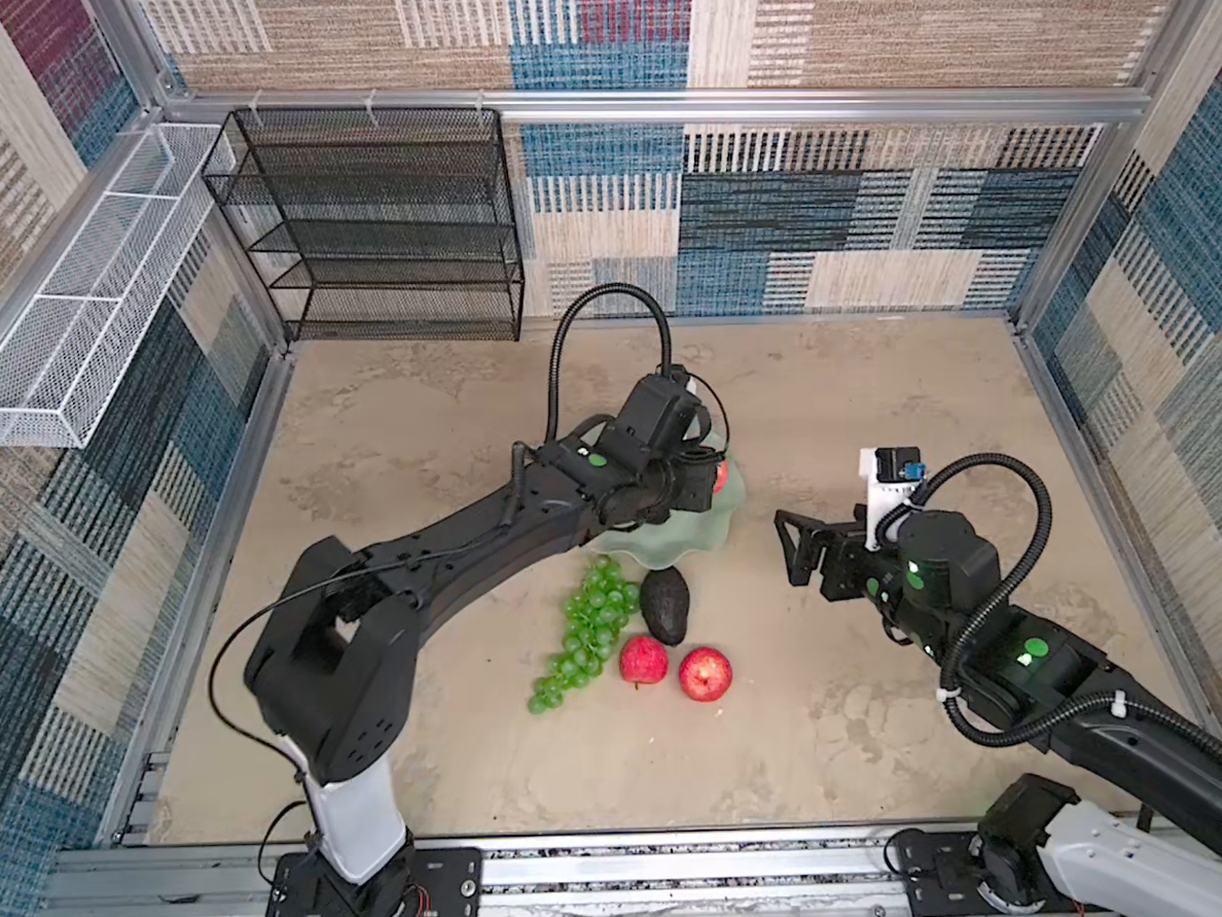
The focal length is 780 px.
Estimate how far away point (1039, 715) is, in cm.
54.6
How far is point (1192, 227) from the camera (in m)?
0.904
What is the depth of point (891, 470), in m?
0.675
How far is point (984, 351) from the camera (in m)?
1.198
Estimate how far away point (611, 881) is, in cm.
76.5
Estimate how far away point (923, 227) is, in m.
1.155
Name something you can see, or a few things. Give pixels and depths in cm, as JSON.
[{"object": "aluminium horizontal frame bar", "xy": [791, 101], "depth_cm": 100.8}, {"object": "black wire shelf rack", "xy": [363, 224], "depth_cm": 113.0}]
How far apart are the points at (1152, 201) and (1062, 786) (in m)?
0.713
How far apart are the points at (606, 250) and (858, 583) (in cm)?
65.8
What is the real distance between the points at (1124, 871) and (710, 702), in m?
0.390
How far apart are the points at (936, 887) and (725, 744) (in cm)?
23.2
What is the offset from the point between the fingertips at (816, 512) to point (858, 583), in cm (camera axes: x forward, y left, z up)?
-9.8, -1.4, -4.9
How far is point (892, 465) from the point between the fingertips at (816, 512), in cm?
13.9
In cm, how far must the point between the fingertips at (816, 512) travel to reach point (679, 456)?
15.1
